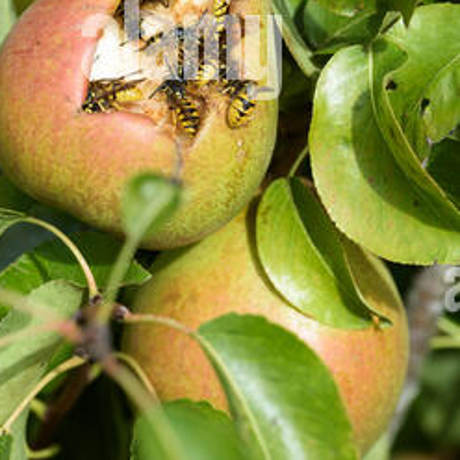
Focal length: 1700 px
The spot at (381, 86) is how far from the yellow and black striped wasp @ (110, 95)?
About 7 cm.
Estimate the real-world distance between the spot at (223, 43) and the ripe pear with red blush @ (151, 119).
About 3 cm.
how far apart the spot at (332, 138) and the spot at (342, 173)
About 1 cm.
